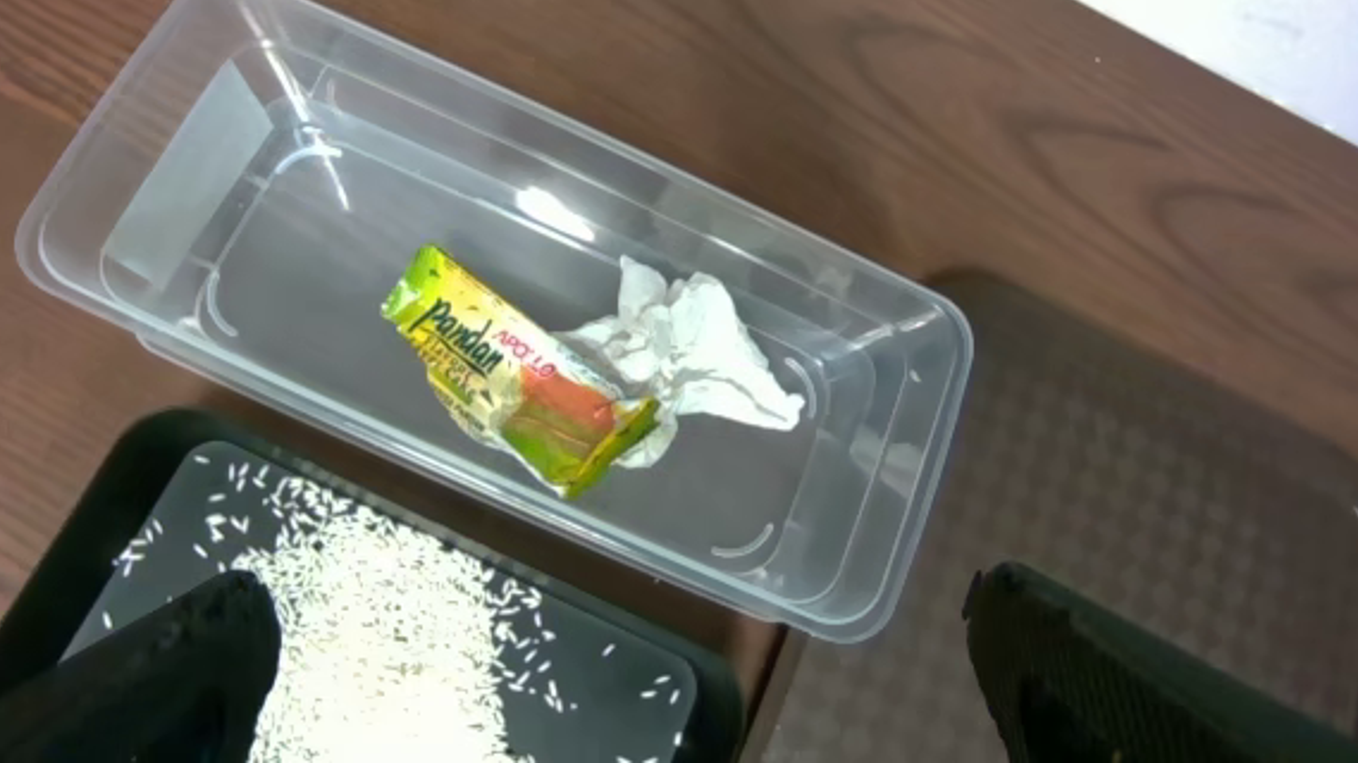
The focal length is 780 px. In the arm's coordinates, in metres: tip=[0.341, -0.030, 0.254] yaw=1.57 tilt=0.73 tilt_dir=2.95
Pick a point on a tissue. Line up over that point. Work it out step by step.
Tissue: at (683, 356)
Going straight down, the gripper lands at: (516, 557)
Offset right in the image ≈ 0.068 m
Offset up in the image ≈ 0.086 m
Image right, in the arm's axes = (cos(yaw), sin(yaw)) = (cos(1.57), sin(1.57)) = (0.001, 1.000)
Image up, in the arm's axes = (-sin(yaw), cos(yaw)) = (-1.000, 0.001)
Move = offset right · image right + offset up · image up = 0.068 · (0.001, 1.000) + 0.086 · (-1.000, 0.001) = (-0.086, 0.068) m
Target = tip + move = (0.341, -0.030) + (-0.086, 0.068) = (0.255, 0.038) m
Distance to move = √((-0.086)² + 0.068²) = 0.110 m
Lined up before moving (within 0.02 m)? 0.110 ≥ 0.02, so no
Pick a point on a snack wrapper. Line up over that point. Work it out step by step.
Snack wrapper: at (528, 401)
Going straight down, the gripper lands at: (516, 557)
Offset right in the image ≈ 0.002 m
Offset up in the image ≈ 0.066 m
Image right, in the arm's axes = (cos(yaw), sin(yaw)) = (cos(1.57), sin(1.57)) = (0.001, 1.000)
Image up, in the arm's axes = (-sin(yaw), cos(yaw)) = (-1.000, 0.001)
Move = offset right · image right + offset up · image up = 0.002 · (0.001, 1.000) + 0.066 · (-1.000, 0.001) = (-0.066, 0.002) m
Target = tip + move = (0.341, -0.030) + (-0.066, 0.002) = (0.275, -0.028) m
Distance to move = √((-0.066)² + 0.002²) = 0.066 m
Lined up before moving (within 0.02 m)? 0.066 ≥ 0.02, so no
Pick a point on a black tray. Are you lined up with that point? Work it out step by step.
Black tray: at (77, 587)
Going straight down, the gripper lands at: (516, 557)
Offset right in the image ≈ -0.176 m
Offset up in the image ≈ -0.012 m
Image right, in the arm's axes = (cos(yaw), sin(yaw)) = (cos(1.57), sin(1.57)) = (0.001, 1.000)
Image up, in the arm's axes = (-sin(yaw), cos(yaw)) = (-1.000, 0.001)
Move = offset right · image right + offset up · image up = -0.176 · (0.001, 1.000) + (-0.012) · (-1.000, 0.001) = (0.012, -0.176) m
Target = tip + move = (0.341, -0.030) + (0.012, -0.176) = (0.353, -0.206) m
Distance to move = √(0.012² + (-0.176)²) = 0.176 m
Lined up (within 0.02 m)? 0.176 ≥ 0.02, so no
